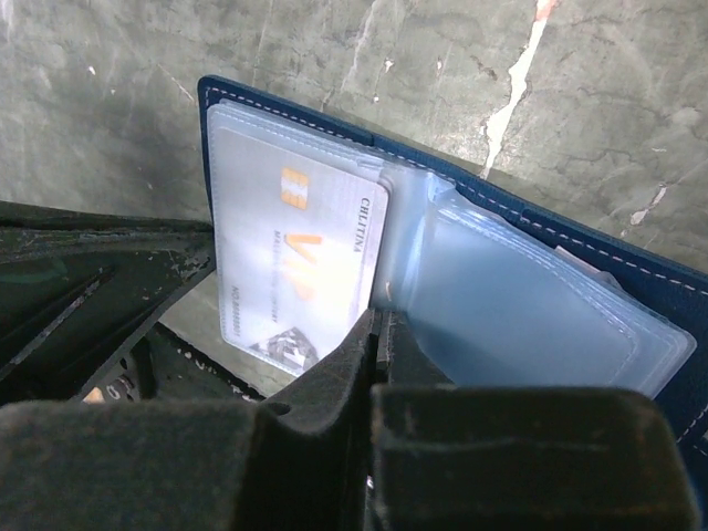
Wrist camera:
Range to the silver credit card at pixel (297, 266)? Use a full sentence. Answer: The picture puts the silver credit card at pixel (297, 266) at a depth of 6.1 inches.
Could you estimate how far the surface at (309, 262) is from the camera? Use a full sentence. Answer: Seen from the camera, the surface at (309, 262) lies at a depth of 5.9 inches.
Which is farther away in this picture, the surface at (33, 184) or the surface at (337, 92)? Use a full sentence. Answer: Of the surface at (33, 184) and the surface at (337, 92), the one farther from the camera is the surface at (33, 184).
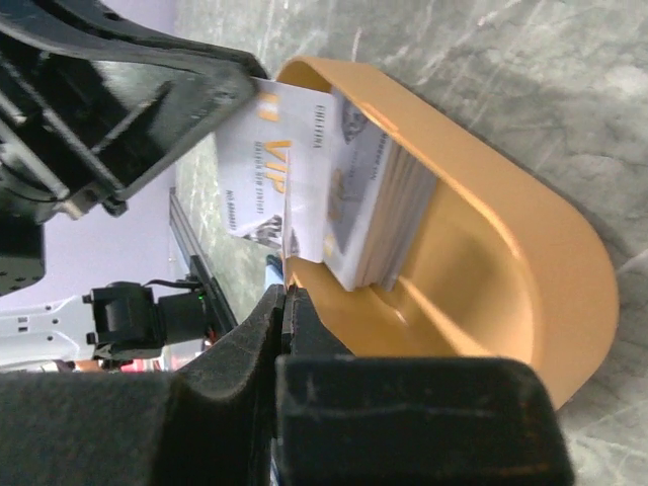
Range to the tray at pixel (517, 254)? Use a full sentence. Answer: The picture puts the tray at pixel (517, 254) at a depth of 4.3 inches.
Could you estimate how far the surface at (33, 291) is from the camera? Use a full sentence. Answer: Seen from the camera, the surface at (33, 291) lies at a depth of 28.6 inches.
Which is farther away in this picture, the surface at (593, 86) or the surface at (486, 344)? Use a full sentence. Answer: Of the surface at (593, 86) and the surface at (486, 344), the one farther from the camera is the surface at (486, 344).
